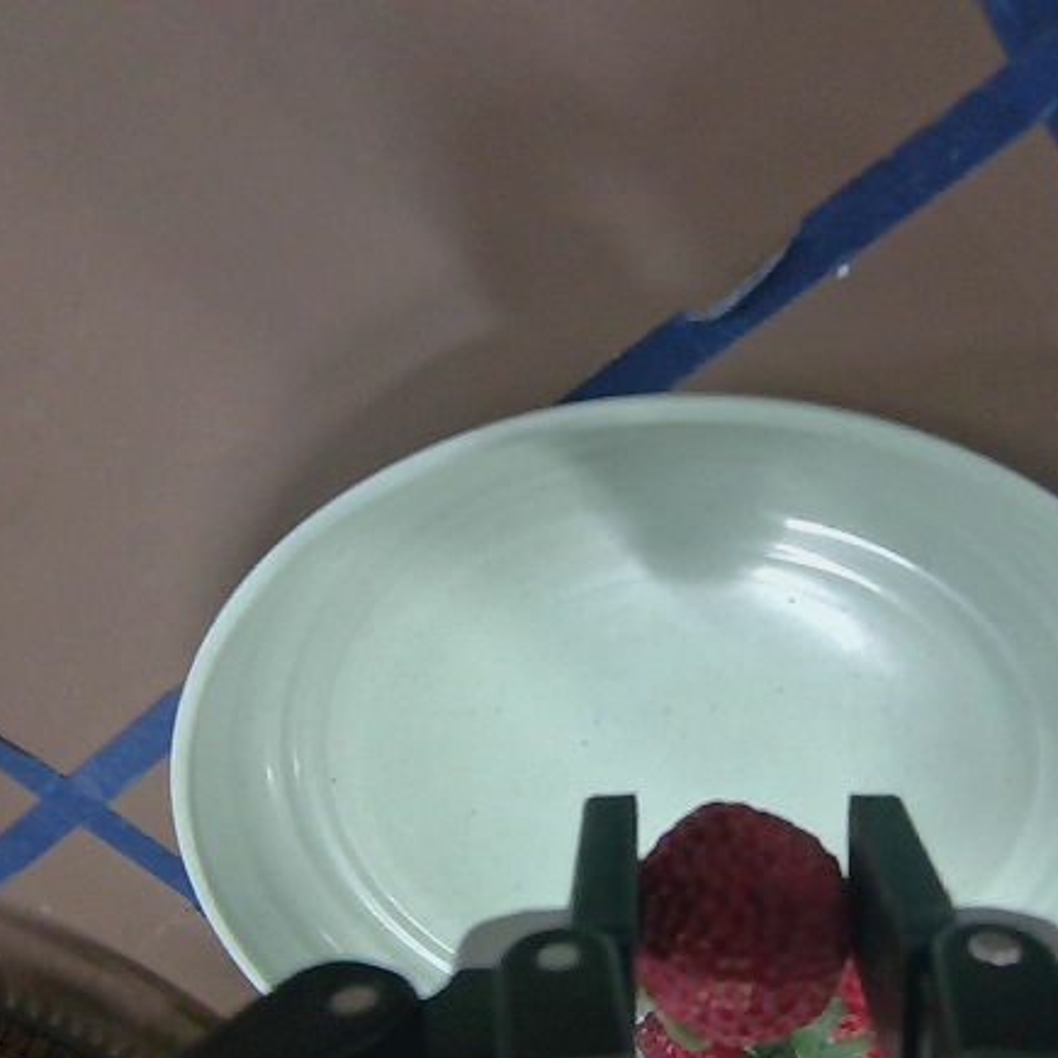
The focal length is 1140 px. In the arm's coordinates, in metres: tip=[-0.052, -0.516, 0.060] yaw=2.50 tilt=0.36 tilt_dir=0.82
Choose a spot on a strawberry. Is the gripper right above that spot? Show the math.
Strawberry: pixel (740, 947)
Where the gripper would land: (747, 856)
Offset right in the picture ≈ -0.001 m
Offset up in the picture ≈ 0.006 m (measured parallel to the ground, though from here the point appears below the landing spot)
Picture right, in the arm's axes = (cos(yaw), sin(yaw)) = (cos(2.50), sin(2.50)) = (-0.801, 0.598)
Picture up, in the arm's axes = (-sin(yaw), cos(yaw)) = (-0.598, -0.801)
Move = offset right × picture right + offset up × picture up = -0.001 × (-0.801, 0.598) + 0.006 × (-0.598, -0.801) = (-0.003, -0.005) m
Target = tip + move = (-0.052, -0.516) + (-0.003, -0.005) = (-0.055, -0.521) m
Length of the move = √((-0.003)² + (-0.005)²) = 0.006 m
Lined up (within 0.02 m)? 0.006 < 0.02, so yes
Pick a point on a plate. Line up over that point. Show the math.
Plate: pixel (682, 601)
Where the gripper would land: (747, 856)
Offset right in the picture ≈ -0.011 m
Offset up in the picture ≈ 0.005 m
Picture right, in the arm's axes = (cos(yaw), sin(yaw)) = (cos(2.50), sin(2.50)) = (-0.801, 0.598)
Picture up, in the arm's axes = (-sin(yaw), cos(yaw)) = (-0.598, -0.801)
Move = offset right × picture right + offset up × picture up = -0.011 × (-0.801, 0.598) + 0.005 × (-0.598, -0.801) = (0.006, -0.011) m
Target = tip + move = (-0.052, -0.516) + (0.006, -0.011) = (-0.046, -0.527) m
Length of the move = √(0.006² + (-0.011)²) = 0.013 m
Lined up to begin with (within 0.02 m)? 0.013 < 0.02, so yes
